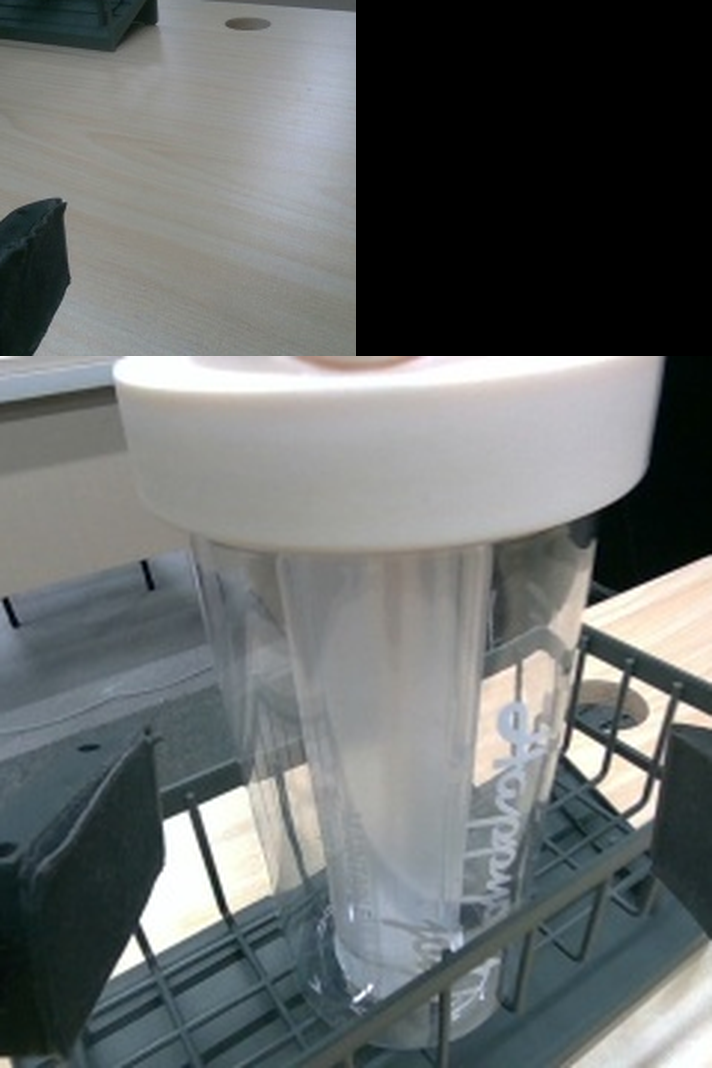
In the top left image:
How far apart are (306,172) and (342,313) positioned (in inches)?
3.49

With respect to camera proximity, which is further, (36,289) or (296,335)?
(296,335)

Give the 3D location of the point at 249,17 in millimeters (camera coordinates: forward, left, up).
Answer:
(449, -82, 183)

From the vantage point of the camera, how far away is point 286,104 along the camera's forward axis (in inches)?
10.90

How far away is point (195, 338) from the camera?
138 mm

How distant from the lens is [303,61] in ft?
1.111

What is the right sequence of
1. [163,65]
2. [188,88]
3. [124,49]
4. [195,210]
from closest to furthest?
1. [195,210]
2. [188,88]
3. [163,65]
4. [124,49]

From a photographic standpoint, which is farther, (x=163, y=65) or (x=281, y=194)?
(x=163, y=65)

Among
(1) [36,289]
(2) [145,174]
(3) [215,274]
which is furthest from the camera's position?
(2) [145,174]

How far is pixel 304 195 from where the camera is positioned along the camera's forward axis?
0.651 feet

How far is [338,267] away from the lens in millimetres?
161

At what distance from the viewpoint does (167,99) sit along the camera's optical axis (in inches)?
11.42

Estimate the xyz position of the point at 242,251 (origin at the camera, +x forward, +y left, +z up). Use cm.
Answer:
(17.0, -2.8, -3.2)

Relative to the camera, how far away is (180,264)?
16.6 cm

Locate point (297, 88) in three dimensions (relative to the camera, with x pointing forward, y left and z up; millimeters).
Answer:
(297, -91, 68)

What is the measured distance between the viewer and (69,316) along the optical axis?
147 millimetres

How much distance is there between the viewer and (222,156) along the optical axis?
229 mm

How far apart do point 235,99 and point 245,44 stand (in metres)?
0.119

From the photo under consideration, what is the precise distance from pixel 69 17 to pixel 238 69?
19.1 cm

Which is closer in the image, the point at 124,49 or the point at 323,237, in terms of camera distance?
the point at 323,237

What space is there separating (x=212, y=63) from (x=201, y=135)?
0.118 m

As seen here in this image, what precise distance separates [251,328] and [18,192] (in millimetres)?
140

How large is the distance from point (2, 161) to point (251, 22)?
317 millimetres
